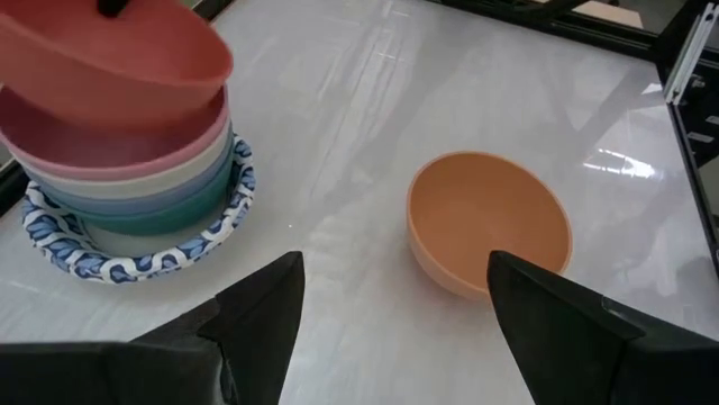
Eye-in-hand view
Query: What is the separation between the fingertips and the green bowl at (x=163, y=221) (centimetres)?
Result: 25.5 cm in a straight line.
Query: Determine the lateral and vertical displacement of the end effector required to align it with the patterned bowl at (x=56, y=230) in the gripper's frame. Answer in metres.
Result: To center the patterned bowl at (x=56, y=230) on the tool axis, the gripper moves 0.262 m to the left and 0.063 m down.
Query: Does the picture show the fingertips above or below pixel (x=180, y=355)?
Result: In the picture, the fingertips are above pixel (x=180, y=355).
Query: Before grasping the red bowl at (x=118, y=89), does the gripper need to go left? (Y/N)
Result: Y.
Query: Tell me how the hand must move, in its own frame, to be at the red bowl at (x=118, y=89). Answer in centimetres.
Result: Using the gripper's own axes, the move from the fingertips to the red bowl at (x=118, y=89) is 15.3 cm to the left, 4.8 cm up and 12.4 cm forward.
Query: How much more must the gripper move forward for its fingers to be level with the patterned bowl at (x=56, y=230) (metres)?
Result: Roughly 0.174 m ahead of the tips.
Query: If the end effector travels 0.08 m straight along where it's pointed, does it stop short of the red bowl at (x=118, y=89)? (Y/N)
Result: Y.
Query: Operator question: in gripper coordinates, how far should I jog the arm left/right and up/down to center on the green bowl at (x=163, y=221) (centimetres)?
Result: The alignment correction needed for the green bowl at (x=163, y=221) in the gripper frame is 17.4 cm to the left and 5.6 cm down.
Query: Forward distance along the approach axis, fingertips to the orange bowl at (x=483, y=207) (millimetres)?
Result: That'd be 277 mm.
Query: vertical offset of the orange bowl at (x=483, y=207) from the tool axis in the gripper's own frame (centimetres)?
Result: For the arm to point straight at the orange bowl at (x=483, y=207), its up/down shift in the gripper frame is 8.0 cm down.
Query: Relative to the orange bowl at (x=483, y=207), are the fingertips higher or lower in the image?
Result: The fingertips are lower in the image.
